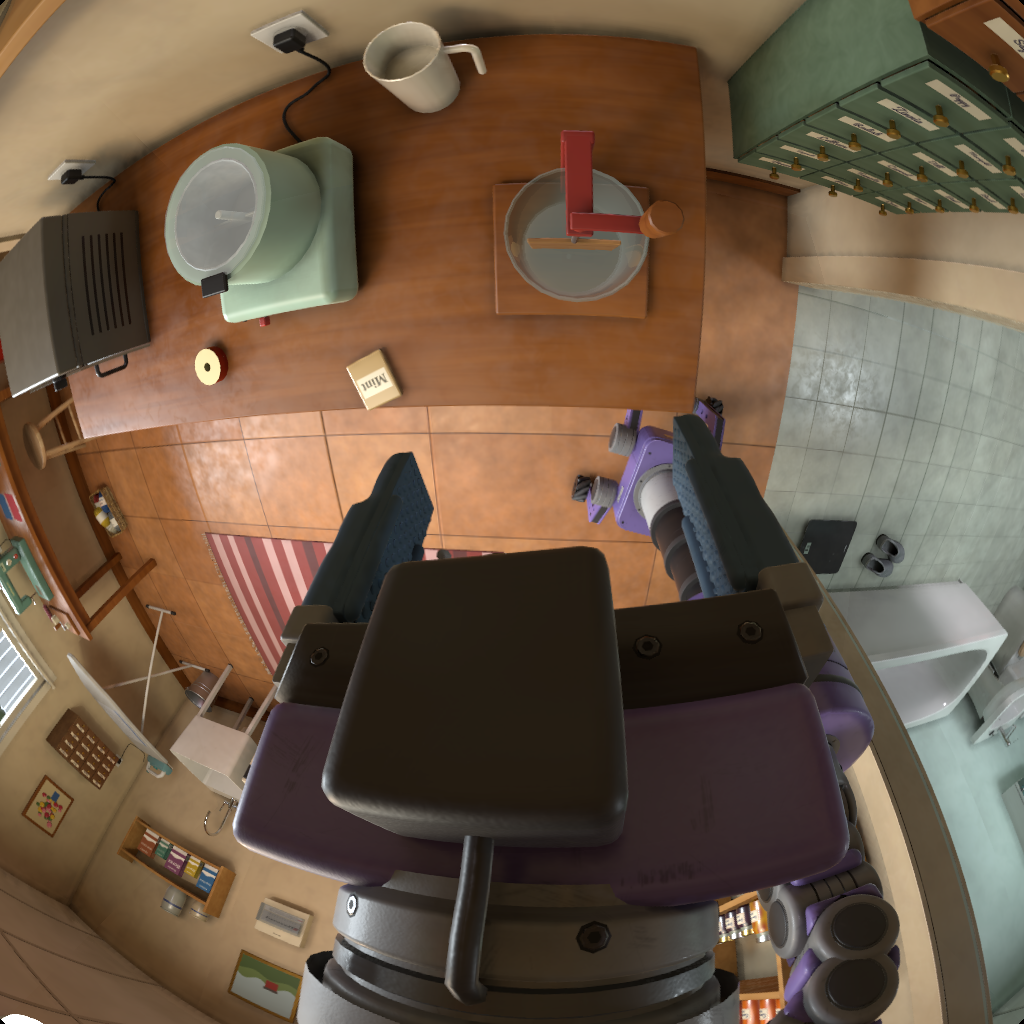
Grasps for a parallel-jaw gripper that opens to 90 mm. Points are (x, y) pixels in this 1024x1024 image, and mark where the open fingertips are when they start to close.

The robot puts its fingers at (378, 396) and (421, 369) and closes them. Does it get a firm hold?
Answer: No

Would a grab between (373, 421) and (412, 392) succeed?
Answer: No

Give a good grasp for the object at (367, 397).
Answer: [[357, 397], [395, 365]]

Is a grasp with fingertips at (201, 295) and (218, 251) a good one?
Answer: Yes

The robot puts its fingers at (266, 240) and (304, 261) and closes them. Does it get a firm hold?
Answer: No

